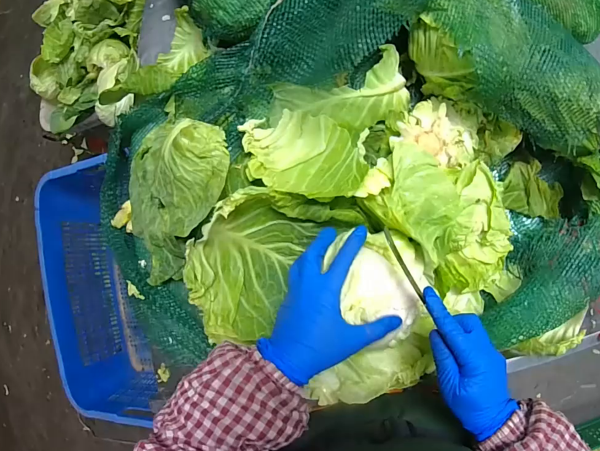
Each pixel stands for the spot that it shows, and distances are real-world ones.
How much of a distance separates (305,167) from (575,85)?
33.8 cm

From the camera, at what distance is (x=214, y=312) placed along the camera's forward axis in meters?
0.40

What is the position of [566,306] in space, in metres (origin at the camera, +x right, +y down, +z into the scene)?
(0.309, 0.099, 0.355)

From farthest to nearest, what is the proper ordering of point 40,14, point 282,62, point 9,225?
point 9,225, point 40,14, point 282,62

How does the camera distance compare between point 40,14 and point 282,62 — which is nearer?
point 282,62

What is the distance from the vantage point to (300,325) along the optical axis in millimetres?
327

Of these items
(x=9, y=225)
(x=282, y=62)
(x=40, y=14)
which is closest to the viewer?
(x=282, y=62)

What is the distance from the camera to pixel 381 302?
0.35 m

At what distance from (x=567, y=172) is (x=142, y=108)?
2.076ft

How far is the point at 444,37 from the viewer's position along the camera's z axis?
1.186ft

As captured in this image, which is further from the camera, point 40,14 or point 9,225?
point 9,225

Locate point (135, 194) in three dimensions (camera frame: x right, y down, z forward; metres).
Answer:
(-0.234, -0.043, 0.497)

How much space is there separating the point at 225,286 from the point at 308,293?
0.13 meters

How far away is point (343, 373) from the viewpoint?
1.436ft

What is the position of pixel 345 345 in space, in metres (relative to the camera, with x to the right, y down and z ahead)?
(0.039, 0.107, 0.323)

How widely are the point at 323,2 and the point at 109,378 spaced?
3.186 feet

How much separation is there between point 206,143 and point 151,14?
13.28 inches

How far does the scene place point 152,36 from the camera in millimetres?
559

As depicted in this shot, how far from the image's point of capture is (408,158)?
38.7 centimetres

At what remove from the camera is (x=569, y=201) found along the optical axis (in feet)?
1.49

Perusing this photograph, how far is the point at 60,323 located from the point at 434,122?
2.977 feet

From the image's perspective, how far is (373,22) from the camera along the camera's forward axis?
0.34m
